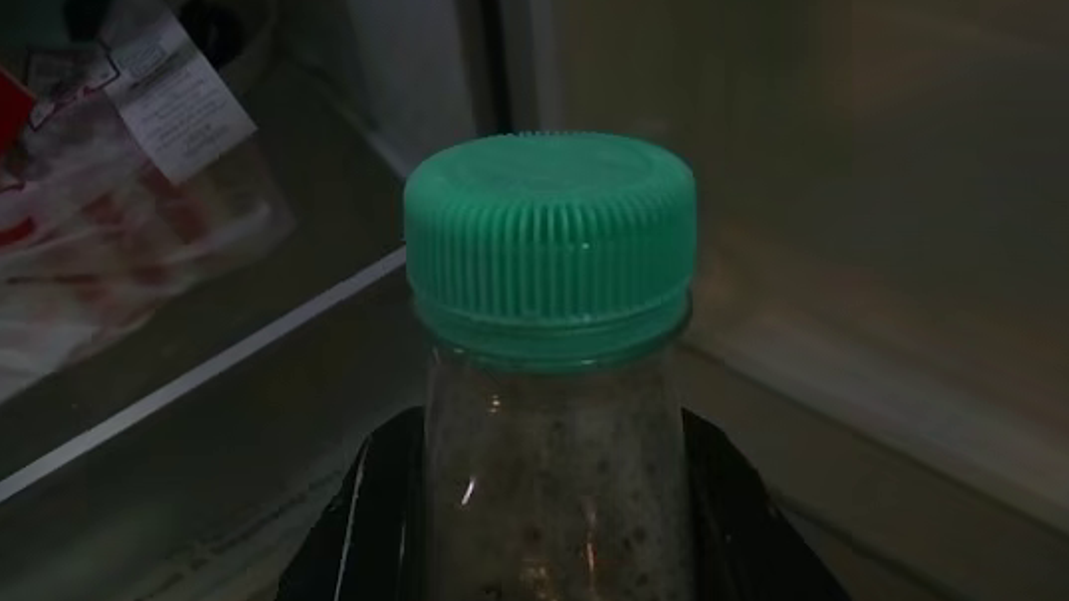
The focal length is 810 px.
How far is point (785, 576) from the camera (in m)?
0.07
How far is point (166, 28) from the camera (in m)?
0.50
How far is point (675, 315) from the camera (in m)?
0.08
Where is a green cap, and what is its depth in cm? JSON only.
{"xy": [552, 241], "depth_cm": 6.8}
